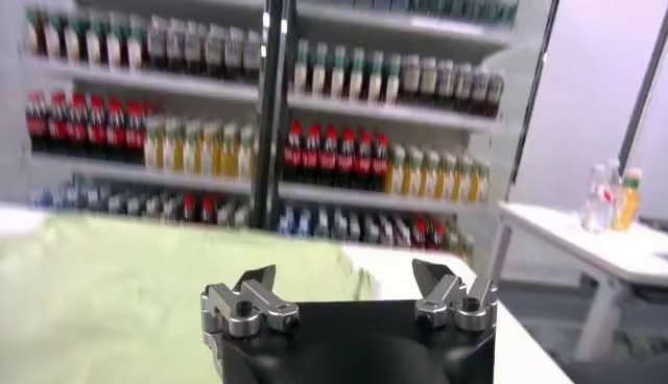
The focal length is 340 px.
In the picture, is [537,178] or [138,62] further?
[537,178]

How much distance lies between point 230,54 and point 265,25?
0.205m

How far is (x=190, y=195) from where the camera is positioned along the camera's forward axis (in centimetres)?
130.3

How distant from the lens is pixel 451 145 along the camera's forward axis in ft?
5.302

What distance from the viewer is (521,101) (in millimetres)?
1269

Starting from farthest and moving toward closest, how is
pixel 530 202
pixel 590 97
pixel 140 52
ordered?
1. pixel 530 202
2. pixel 590 97
3. pixel 140 52

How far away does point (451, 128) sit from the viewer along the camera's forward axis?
5.275 feet

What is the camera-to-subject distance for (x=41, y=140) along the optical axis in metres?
1.101

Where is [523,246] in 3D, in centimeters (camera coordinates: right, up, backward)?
(110.6, -31.8, -202.5)

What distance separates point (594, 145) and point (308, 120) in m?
1.846

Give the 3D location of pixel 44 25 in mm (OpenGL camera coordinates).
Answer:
(-983, 562, -1138)

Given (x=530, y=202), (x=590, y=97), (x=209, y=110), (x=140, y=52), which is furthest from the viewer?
(x=530, y=202)

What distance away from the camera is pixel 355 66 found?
1.282 meters

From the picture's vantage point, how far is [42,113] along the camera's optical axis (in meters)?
1.098

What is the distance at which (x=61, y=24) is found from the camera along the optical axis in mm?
1144

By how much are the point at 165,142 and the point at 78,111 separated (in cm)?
30.1

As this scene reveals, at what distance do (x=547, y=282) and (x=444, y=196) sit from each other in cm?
131.1

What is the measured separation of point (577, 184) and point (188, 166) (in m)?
2.389

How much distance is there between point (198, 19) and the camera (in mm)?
1275

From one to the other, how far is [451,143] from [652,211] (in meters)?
1.667

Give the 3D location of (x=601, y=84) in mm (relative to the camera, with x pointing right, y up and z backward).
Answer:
(1517, 628, -1946)

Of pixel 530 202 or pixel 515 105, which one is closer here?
pixel 515 105

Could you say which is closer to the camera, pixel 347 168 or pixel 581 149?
pixel 347 168
